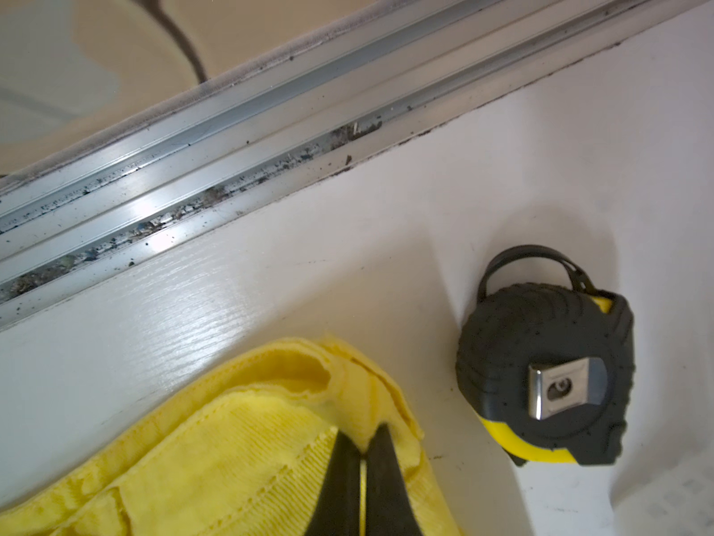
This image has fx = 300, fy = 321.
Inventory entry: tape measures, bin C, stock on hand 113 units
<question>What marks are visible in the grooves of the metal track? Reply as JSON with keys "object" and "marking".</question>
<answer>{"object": "metal track", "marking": "dark dirt specks"}</answer>
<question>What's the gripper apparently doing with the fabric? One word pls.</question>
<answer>Grasping</answer>
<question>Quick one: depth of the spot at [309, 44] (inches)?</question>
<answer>6.7 in</answer>
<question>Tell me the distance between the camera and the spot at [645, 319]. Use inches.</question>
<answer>5.8 in</answer>
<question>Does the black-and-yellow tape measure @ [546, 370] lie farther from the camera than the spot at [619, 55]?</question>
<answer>No</answer>
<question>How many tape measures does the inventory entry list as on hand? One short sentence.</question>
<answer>The entry lists 113 units on hand.</answer>
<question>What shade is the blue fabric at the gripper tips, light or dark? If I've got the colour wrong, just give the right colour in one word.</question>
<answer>Yellow</answer>
